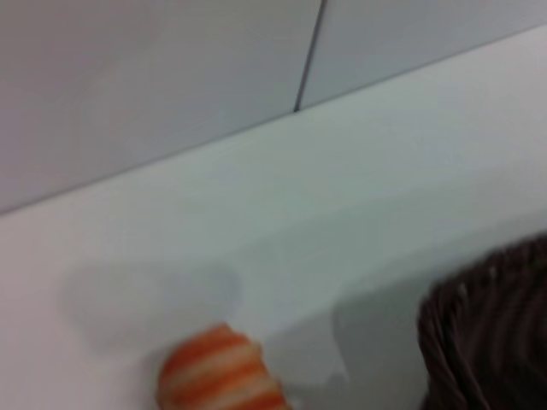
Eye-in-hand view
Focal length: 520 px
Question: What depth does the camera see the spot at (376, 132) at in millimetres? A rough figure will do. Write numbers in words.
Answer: four hundred twenty-six millimetres

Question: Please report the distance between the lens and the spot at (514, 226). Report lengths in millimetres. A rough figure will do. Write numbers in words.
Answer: three hundred ninety-two millimetres

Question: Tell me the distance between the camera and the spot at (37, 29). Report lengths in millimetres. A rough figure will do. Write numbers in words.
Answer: two hundred fifty-three millimetres

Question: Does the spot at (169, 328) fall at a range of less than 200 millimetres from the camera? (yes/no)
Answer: no

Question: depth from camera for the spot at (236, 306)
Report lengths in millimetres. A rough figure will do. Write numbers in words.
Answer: three hundred thirty-six millimetres

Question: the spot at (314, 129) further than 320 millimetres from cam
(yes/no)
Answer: yes

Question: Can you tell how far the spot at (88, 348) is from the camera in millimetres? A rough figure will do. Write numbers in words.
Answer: three hundred thirteen millimetres

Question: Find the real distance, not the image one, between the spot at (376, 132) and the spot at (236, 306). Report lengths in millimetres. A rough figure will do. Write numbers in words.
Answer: one hundred eighty-eight millimetres

